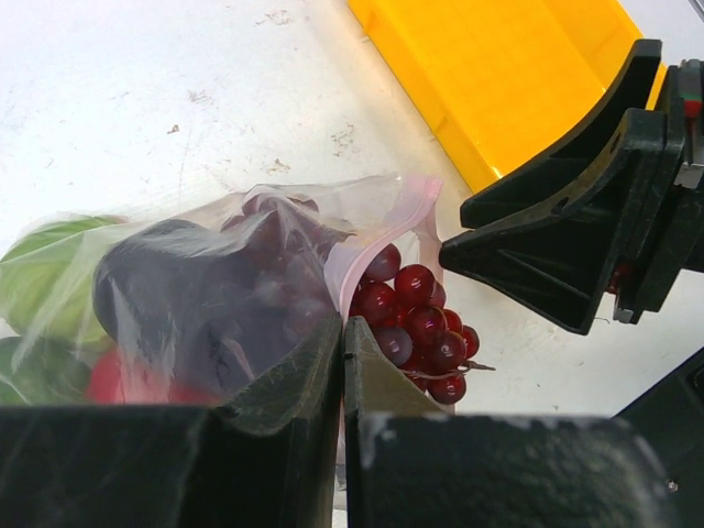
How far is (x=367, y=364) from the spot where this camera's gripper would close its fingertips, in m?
0.051

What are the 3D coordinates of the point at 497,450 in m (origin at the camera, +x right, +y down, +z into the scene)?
(0.009, 0.012, 0.030)

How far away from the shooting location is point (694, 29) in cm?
58.8

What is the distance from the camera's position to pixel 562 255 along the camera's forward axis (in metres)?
0.209

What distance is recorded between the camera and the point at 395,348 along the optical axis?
8.71 inches

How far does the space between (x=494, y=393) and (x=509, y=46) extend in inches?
14.53

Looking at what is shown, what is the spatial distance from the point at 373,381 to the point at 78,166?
397mm

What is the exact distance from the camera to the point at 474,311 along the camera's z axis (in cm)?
43.2

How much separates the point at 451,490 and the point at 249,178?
1.362ft

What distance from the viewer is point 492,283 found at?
23.9cm

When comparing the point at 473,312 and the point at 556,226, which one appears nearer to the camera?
the point at 556,226

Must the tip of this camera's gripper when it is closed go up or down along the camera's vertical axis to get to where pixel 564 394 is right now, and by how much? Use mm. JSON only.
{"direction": "down", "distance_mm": 101}

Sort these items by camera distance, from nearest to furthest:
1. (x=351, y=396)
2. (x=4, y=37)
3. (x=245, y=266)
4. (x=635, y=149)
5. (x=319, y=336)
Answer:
1. (x=351, y=396)
2. (x=319, y=336)
3. (x=635, y=149)
4. (x=245, y=266)
5. (x=4, y=37)

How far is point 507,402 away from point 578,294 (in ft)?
0.767

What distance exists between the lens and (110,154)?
0.404 m

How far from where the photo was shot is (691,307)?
0.482 metres

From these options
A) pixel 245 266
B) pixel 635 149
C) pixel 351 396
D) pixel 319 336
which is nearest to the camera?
pixel 351 396

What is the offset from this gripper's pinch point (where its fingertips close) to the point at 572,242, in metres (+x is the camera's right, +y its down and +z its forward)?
(0.097, -0.028, 0.053)

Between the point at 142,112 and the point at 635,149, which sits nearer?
the point at 635,149

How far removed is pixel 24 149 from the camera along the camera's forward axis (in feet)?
1.283

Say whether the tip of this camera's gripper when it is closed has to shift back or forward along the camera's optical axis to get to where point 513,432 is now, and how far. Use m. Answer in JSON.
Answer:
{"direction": "back", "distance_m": 0.118}

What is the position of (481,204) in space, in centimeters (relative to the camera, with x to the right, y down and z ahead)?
(7.1, -3.3, 25.9)

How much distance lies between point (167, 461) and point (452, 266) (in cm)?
22.6

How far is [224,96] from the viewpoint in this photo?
0.438 meters

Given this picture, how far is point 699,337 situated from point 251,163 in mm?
478

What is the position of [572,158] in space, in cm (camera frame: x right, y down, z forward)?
(10.3, -4.9, 21.9)

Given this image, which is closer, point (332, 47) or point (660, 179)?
point (660, 179)
